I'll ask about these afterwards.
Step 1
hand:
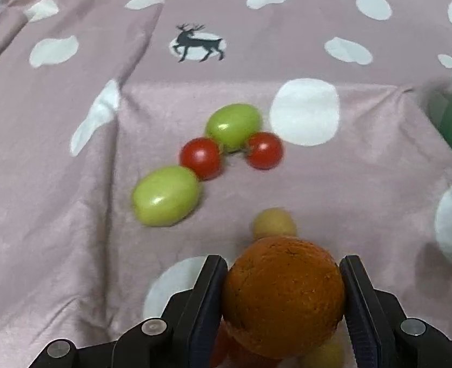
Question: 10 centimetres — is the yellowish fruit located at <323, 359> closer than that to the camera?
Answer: Nope

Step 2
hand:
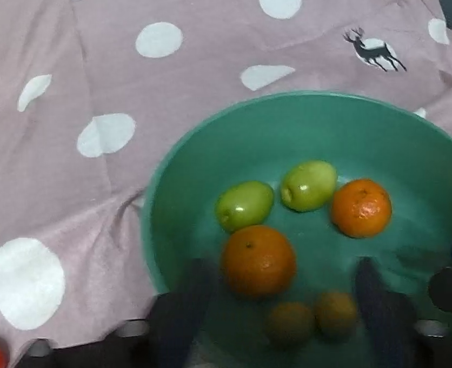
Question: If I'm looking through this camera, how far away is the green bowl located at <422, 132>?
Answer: 20.5 centimetres

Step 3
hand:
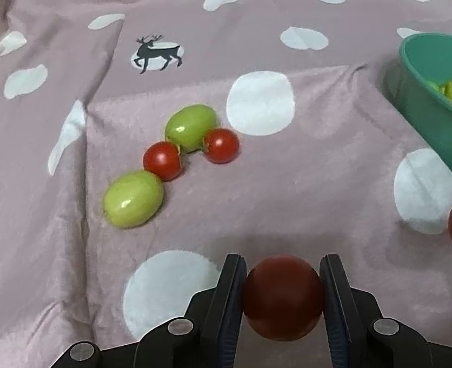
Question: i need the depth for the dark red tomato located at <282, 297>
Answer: 10.1 centimetres

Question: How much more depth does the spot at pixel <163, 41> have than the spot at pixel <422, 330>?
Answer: 26.4 centimetres

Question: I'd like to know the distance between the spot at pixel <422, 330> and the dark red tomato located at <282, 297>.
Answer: 12.6 centimetres

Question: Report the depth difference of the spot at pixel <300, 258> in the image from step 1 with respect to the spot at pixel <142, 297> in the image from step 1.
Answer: -8.4 centimetres

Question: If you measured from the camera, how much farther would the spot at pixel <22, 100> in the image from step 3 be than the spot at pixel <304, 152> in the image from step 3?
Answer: 7.0 centimetres

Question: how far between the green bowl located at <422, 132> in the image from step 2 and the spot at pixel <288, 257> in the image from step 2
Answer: 13.1 centimetres

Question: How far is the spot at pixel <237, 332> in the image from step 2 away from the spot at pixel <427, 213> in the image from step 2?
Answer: 16.4 centimetres

